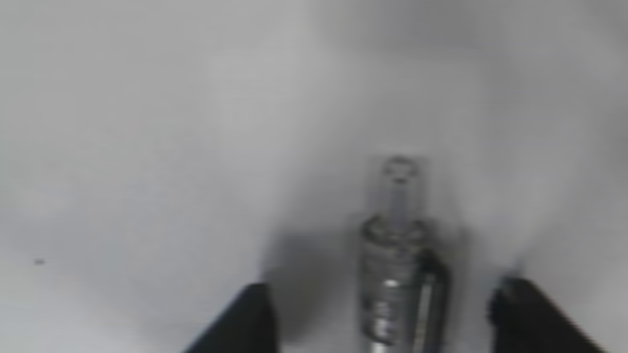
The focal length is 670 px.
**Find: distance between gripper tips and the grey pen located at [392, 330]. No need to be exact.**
Approx. 1 centimetre.

